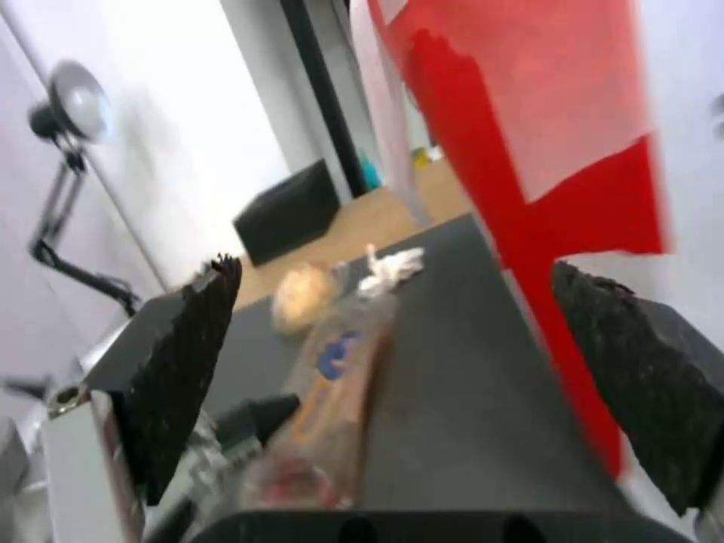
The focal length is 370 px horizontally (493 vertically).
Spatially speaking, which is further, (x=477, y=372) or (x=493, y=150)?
(x=477, y=372)

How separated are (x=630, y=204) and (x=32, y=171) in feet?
4.309

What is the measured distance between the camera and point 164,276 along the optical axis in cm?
113.6

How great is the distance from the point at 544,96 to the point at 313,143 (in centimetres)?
93.1

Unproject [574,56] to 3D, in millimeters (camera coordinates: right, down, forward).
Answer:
(67, -51, 114)

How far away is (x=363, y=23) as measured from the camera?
0.544 feet

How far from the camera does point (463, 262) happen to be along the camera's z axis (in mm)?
441

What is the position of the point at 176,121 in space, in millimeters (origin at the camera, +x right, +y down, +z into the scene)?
(-454, -280, 905)

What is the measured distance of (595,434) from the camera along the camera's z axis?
0.192 metres

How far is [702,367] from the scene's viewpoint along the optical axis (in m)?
0.070

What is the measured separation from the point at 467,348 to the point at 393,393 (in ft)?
0.253

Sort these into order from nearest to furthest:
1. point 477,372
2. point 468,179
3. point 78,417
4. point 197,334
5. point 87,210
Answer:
1. point 78,417
2. point 197,334
3. point 468,179
4. point 477,372
5. point 87,210

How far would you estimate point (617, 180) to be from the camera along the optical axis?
119 millimetres

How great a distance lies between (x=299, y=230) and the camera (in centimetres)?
77.7

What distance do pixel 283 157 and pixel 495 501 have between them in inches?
29.88

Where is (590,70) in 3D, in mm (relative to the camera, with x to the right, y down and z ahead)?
(71, -47, 112)

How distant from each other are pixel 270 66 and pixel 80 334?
849 millimetres

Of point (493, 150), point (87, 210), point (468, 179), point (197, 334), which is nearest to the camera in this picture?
point (197, 334)

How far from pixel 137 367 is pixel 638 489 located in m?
0.220

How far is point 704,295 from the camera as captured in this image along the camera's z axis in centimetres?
11.8

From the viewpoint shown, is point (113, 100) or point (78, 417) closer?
point (78, 417)

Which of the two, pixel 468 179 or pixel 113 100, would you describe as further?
pixel 113 100

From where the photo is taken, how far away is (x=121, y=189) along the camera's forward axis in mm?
1042
